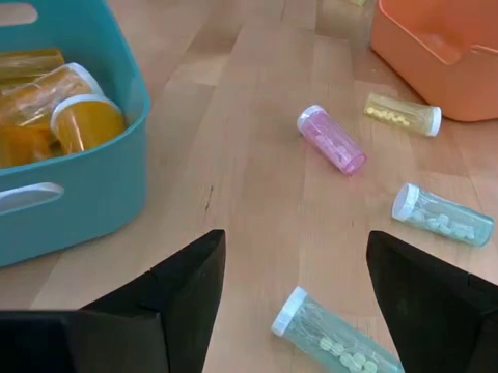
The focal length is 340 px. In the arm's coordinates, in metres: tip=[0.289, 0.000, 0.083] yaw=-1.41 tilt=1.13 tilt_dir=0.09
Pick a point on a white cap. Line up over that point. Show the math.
White cap: at (289, 309)
Going straight down, the gripper lands at: (260, 354)
Gap right in the image ≈ 0.013 m
Gap up in the image ≈ 0.015 m
Image right, in the arm's axes = (cos(yaw), sin(yaw)) = (cos(-1.41), sin(-1.41)) = (0.160, -0.987)
Image up, in the arm's axes = (-sin(yaw), cos(yaw)) = (0.987, 0.160)
Move = gap right × image right + gap up × image up = 0.013 × (0.160, -0.987) + 0.015 × (0.987, 0.160) = (0.017, -0.010) m
New position = tip + move = (0.289, 0.000) + (0.017, -0.010) = (0.306, -0.010) m
Length of the move = √(0.017² + (-0.010)²) = 0.01972 m
Lined up before the move (within 0.02 m)? 0.01972 < 0.02, so yes
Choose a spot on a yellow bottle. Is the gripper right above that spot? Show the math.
Yellow bottle: at (87, 118)
Going straight down, the gripper lands at: (260, 354)
Gap right in the image ≈ -0.125 m
Gap up in the image ≈ 0.130 m
Image right, in the arm's axes = (cos(yaw), sin(yaw)) = (cos(-1.41), sin(-1.41)) = (0.160, -0.987)
Image up, in the arm's axes = (-sin(yaw), cos(yaw)) = (0.987, 0.160)
Move = gap right × image right + gap up × image up = -0.125 × (0.160, -0.987) + 0.130 × (0.987, 0.160) = (0.108, 0.144) m
New position = tip + move = (0.289, 0.000) + (0.108, 0.144) = (0.397, 0.144) m
Length of the move = √(0.108² + 0.144²) = 0.180 m
Lined up (within 0.02 m)? 0.180 ≥ 0.02, so no
